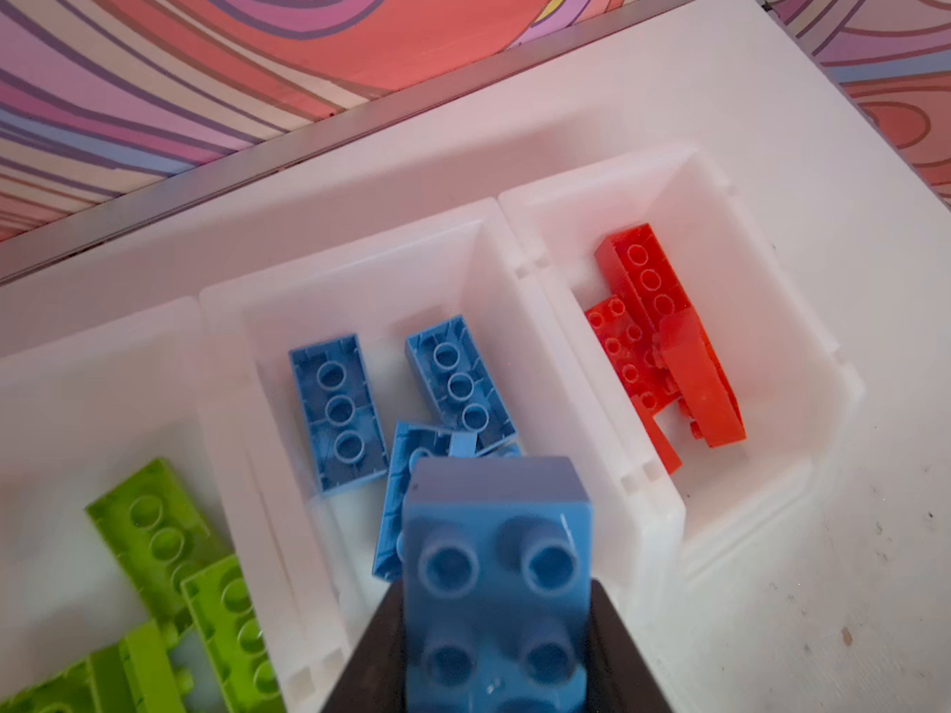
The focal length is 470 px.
1. Relative to the gripper, which way, right or left in the camera view, is the green brick at (215, 589)'s sideways misalignment?
a: right b: left
b
2. To have a horizontal scan of the image reach the blue brick at (495, 516) before the green brick at (215, 589), should it begin at the right or left edge?
a: right b: left
a
